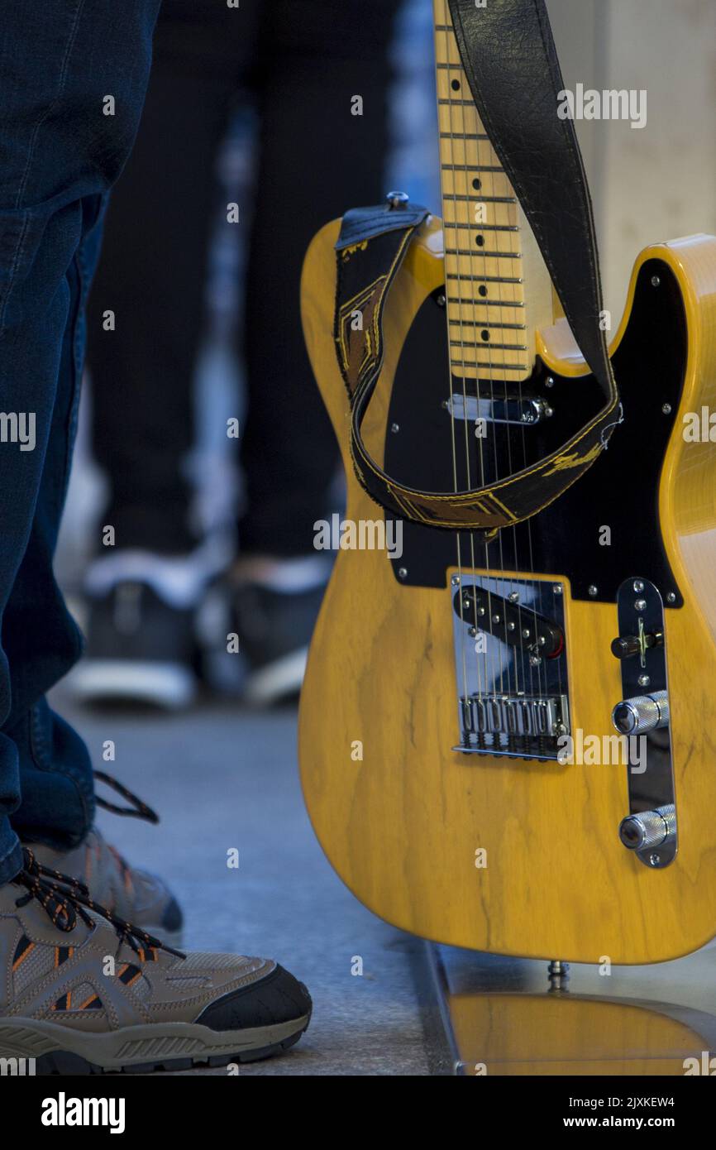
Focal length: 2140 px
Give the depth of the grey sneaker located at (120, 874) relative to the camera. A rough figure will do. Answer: About 129 cm
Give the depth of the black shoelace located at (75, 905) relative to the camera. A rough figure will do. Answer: About 113 cm
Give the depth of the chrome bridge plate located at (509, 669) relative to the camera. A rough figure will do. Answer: About 117 cm
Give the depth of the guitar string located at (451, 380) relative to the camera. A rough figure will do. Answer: About 118 cm
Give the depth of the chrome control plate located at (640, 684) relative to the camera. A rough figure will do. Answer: About 112 cm
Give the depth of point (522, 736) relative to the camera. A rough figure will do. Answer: About 116 cm
